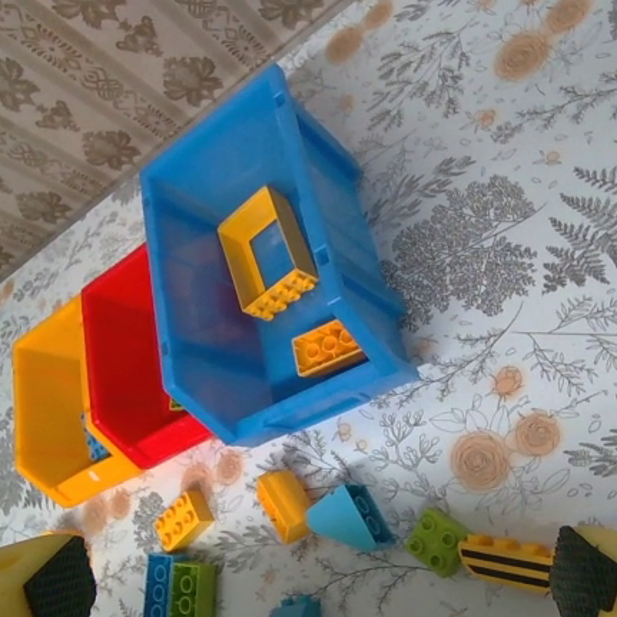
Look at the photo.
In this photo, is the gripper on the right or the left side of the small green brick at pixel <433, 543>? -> Left
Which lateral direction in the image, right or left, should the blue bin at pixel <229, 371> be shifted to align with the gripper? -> Right
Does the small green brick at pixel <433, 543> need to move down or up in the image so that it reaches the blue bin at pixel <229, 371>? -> Up
